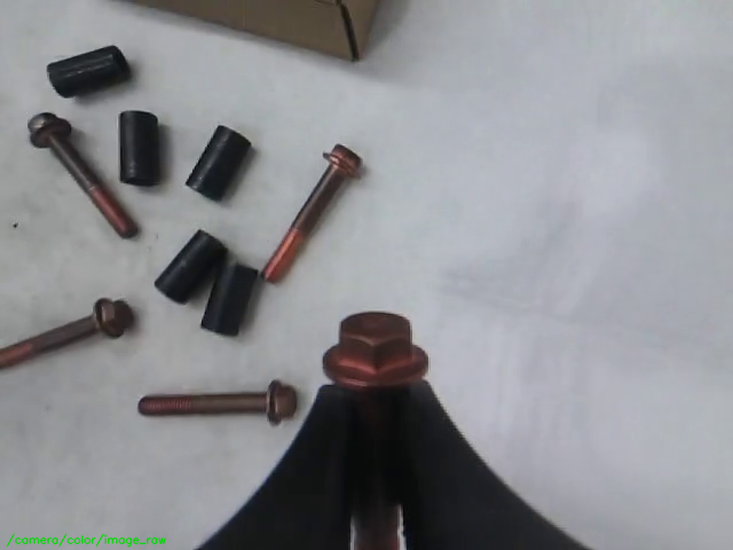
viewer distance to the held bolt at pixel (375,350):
9.5 centimetres
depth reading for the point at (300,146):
25.9 centimetres
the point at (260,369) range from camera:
25.3 centimetres
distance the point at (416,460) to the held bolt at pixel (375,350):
1.9 centimetres
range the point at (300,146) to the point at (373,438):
18.2 centimetres
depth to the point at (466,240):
25.0 centimetres
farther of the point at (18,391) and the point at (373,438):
the point at (18,391)
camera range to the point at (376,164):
25.6 centimetres
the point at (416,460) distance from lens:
8.6 centimetres
